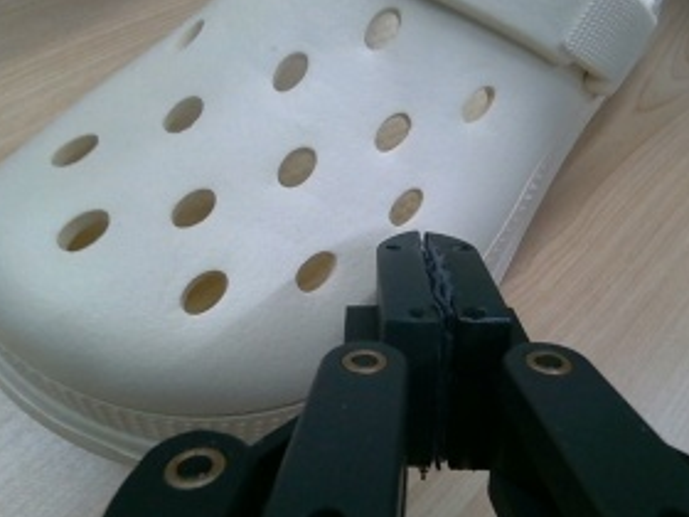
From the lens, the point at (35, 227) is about 10.9 cm away.
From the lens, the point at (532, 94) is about 13.7 cm away.
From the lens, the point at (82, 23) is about 19.7 cm away.
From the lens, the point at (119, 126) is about 12.8 cm away.
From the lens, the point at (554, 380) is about 6.8 cm away.
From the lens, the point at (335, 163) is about 12.3 cm away.
